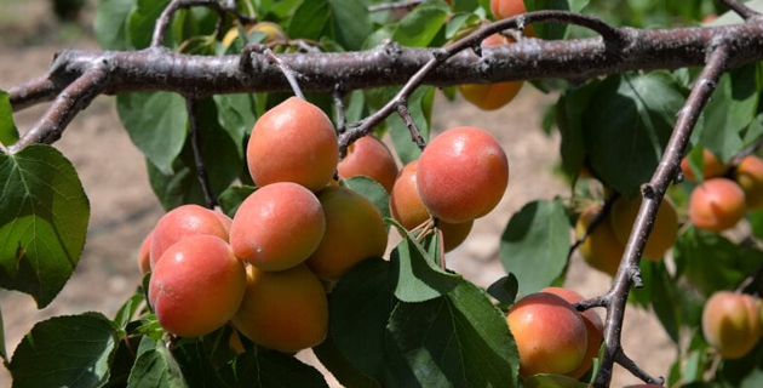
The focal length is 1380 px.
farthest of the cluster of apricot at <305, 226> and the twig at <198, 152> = twig
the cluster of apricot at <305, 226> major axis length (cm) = 17
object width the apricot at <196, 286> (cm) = 4
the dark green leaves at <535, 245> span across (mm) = 43
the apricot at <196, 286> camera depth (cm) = 58
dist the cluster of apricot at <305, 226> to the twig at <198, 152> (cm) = 21
